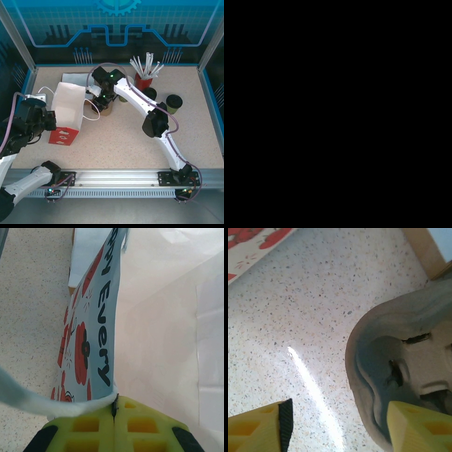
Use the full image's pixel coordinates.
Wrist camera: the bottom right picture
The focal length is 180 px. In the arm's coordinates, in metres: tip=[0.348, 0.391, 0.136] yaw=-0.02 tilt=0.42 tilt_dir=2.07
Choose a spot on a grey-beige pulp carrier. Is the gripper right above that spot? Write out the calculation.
Grey-beige pulp carrier: pixel (405, 359)
Going straight down, the gripper lands at: (347, 391)
Gap right in the picture ≈ 0.041 m
Gap up in the picture ≈ 0.015 m
Picture right, in the arm's axes = (cos(yaw), sin(yaw)) = (cos(-0.02), sin(-0.02)) = (1.000, -0.020)
Picture up, in the arm's axes = (-sin(yaw), cos(yaw)) = (0.020, 1.000)
Move = gap right × picture right + gap up × picture up = 0.041 × (1.000, -0.020) + 0.015 × (0.020, 1.000) = (0.041, 0.014) m
Target = tip + move = (0.348, 0.391) + (0.041, 0.014) = (0.389, 0.405) m
Length of the move = √(0.041² + 0.014²) = 0.043 m
Lined up (within 0.02 m)? 0.043 ≥ 0.02, so no
